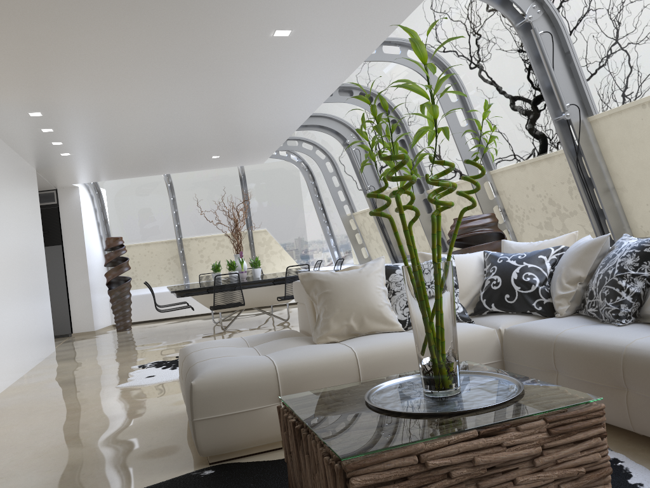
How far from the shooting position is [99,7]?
12.8ft

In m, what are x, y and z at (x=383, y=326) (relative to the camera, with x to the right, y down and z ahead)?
(0.37, 0.52, 3.53)

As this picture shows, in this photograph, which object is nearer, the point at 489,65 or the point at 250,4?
the point at 250,4

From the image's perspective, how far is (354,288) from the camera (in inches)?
142

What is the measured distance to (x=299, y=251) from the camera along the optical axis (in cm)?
1268

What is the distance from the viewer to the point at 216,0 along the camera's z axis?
4.01m

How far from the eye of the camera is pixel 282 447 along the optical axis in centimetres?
306

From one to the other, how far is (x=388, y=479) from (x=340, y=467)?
5.8 inches

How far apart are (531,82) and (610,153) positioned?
1.07 m

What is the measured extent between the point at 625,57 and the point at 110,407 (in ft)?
16.1

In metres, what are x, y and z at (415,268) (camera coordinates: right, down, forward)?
(0.35, 0.09, 2.18)

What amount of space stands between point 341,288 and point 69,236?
904 cm

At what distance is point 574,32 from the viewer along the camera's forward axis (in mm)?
4699

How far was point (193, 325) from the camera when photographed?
1032 centimetres

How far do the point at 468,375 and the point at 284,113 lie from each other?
5.50 m

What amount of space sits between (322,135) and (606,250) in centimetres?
733

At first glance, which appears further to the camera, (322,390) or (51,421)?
(51,421)

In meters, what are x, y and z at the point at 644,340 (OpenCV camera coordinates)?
(1.42, 0.43, 2.51)

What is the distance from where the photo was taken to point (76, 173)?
383 inches

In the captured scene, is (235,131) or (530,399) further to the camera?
(235,131)

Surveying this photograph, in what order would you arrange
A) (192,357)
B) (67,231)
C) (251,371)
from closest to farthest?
(251,371), (192,357), (67,231)

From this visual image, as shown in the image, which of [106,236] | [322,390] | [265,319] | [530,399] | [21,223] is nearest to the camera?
[530,399]

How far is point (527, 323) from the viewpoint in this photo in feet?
10.9
